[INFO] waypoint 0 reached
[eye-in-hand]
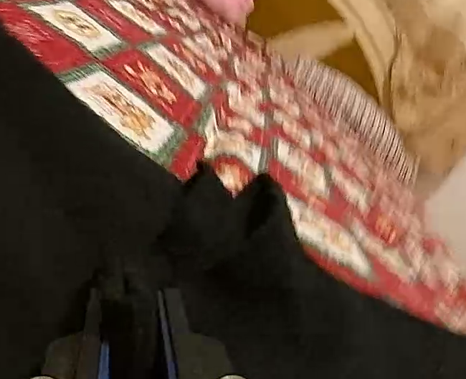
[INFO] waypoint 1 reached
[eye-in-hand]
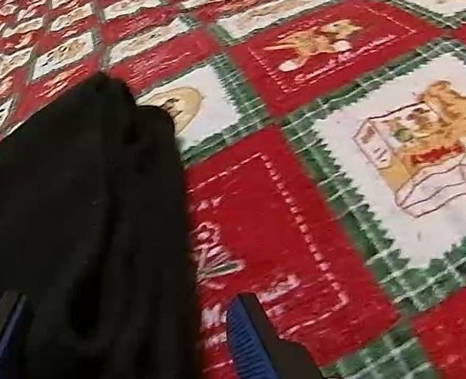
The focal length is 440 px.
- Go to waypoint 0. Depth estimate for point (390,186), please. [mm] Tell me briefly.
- Depth: 1036 mm.
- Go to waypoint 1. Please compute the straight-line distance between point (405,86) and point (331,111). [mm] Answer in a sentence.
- That's roughly 33 mm.
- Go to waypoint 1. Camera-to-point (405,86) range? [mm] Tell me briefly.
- 166 mm or so.
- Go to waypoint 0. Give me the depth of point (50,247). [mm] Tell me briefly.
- Somewhere near 122 mm.
